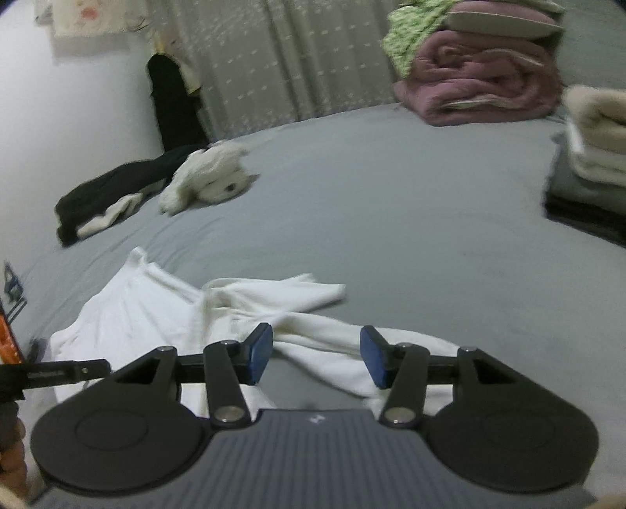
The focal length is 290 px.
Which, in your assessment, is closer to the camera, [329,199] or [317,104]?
[329,199]

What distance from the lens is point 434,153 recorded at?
529mm

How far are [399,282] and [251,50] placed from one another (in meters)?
2.492

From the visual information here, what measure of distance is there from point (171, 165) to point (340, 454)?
114.8 centimetres

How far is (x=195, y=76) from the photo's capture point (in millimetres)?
2069

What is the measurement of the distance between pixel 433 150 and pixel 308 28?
202.3 centimetres

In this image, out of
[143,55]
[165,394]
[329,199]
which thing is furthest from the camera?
[143,55]

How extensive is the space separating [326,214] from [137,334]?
29.6 cm

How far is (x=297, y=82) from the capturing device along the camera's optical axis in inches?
80.23

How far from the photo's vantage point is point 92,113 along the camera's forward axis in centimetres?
146.6

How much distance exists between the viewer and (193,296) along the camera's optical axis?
31.5 centimetres

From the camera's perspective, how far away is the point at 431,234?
31.0 cm

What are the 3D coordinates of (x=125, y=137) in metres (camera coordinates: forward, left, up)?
(1.819, 1.514, 0.984)

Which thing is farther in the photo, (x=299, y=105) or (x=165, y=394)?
(x=299, y=105)

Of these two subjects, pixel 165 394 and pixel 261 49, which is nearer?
pixel 165 394

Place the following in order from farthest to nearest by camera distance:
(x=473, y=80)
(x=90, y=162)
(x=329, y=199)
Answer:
(x=90, y=162) → (x=473, y=80) → (x=329, y=199)

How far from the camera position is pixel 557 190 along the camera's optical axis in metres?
0.250

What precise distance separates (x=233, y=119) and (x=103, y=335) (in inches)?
97.24

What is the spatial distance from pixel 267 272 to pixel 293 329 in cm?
12.9

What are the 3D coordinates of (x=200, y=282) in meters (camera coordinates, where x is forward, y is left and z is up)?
(0.345, 0.143, -0.028)

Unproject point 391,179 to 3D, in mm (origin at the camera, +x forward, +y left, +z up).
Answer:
(466, -128, 136)

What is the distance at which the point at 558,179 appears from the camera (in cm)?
25.0

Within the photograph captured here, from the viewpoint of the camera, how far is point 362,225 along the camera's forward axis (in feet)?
1.187
